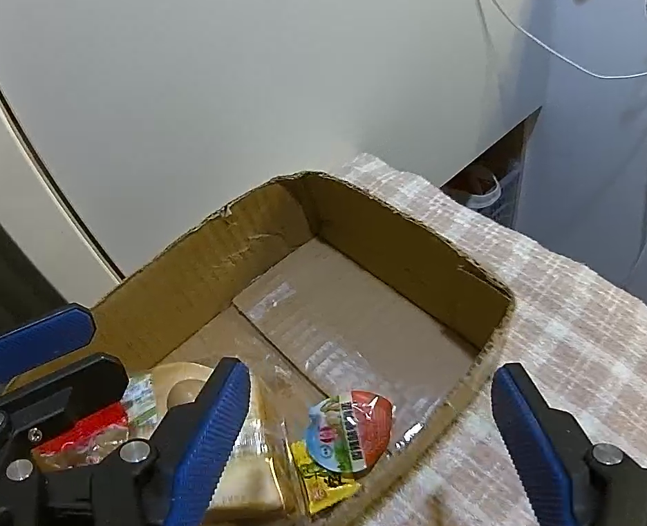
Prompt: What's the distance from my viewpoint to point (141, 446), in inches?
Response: I'd say 3.0 in.

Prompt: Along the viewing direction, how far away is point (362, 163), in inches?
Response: 14.0 in, roughly.

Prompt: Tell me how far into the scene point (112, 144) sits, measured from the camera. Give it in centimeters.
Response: Looks like 23.3 cm.

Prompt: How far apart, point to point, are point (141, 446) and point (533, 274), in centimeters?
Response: Just about 24.3 cm.

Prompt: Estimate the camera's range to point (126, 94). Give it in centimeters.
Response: Roughly 22.2 cm.

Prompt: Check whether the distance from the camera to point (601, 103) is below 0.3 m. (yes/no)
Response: no

